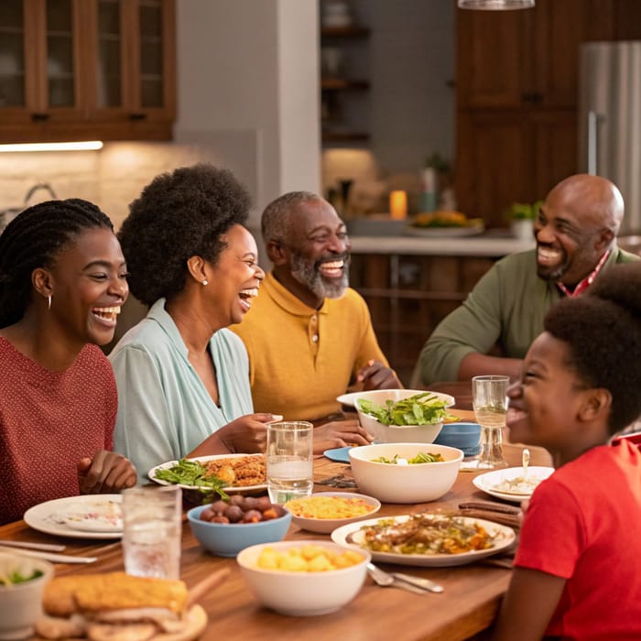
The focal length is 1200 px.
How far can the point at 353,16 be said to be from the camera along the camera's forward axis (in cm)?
909

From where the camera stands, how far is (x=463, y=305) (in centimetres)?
399

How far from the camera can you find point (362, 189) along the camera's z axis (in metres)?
9.12

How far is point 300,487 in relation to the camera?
85.7 inches

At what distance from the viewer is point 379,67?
910 centimetres

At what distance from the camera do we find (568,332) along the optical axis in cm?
182

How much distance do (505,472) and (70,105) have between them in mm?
4026

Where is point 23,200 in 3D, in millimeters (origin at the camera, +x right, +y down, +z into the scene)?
(-1440, -584, 5805)

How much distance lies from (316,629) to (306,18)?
4783mm

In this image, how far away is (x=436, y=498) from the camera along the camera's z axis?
223 cm

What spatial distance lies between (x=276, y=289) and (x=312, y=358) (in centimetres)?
23

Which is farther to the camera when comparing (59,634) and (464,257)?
(464,257)

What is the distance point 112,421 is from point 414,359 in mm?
4318

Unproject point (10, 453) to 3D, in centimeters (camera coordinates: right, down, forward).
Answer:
(-58, 25, 225)

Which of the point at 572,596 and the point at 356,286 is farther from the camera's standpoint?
the point at 356,286

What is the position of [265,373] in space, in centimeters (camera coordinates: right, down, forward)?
(-16, 15, 343)

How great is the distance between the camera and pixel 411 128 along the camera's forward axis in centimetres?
905

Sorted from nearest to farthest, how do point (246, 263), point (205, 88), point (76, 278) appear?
point (76, 278) < point (246, 263) < point (205, 88)

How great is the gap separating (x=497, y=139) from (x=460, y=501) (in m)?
6.24

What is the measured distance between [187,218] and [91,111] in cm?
321

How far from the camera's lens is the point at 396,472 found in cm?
217

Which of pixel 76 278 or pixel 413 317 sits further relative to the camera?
pixel 413 317

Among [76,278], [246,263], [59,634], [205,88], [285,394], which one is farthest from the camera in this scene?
[205,88]
